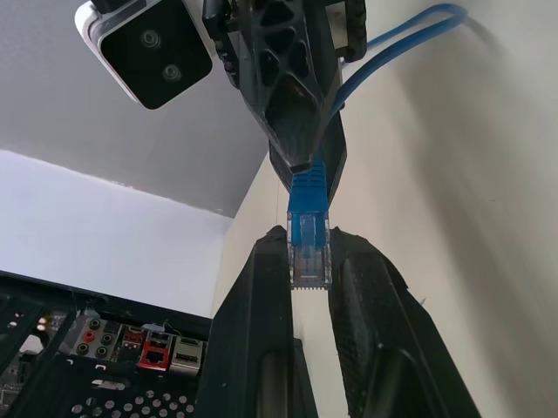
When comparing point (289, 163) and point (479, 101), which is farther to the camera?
point (479, 101)

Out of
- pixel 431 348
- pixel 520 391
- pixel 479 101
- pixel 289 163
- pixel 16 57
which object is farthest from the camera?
pixel 16 57

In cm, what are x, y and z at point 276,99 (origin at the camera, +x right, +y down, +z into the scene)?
(0.0, -2.8, 8.6)

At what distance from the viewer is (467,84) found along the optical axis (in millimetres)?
197

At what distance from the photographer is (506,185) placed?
0.509ft

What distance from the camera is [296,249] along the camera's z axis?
9.0cm

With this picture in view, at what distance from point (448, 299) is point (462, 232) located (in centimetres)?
3.4

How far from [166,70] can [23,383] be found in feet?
0.64

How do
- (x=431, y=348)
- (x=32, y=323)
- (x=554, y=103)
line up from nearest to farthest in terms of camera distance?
(x=431, y=348) → (x=554, y=103) → (x=32, y=323)

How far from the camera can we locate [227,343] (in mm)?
62

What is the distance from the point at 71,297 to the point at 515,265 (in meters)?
0.28

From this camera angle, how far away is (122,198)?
88.8 cm

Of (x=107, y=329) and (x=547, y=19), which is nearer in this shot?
(x=547, y=19)

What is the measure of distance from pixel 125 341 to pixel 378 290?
226mm

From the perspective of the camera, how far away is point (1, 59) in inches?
26.83

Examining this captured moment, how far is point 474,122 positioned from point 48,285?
30.2 cm

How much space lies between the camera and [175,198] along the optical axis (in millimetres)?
940

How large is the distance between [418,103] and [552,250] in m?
0.14

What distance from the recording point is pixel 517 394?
0.412 feet

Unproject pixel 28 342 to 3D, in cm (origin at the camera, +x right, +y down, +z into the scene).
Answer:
(-15.8, 8.3, 21.3)

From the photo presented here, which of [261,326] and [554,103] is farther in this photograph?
[554,103]

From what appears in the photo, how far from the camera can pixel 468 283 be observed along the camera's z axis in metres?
0.16

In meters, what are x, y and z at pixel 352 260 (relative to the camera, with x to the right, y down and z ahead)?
(0.017, 0.011, 0.077)
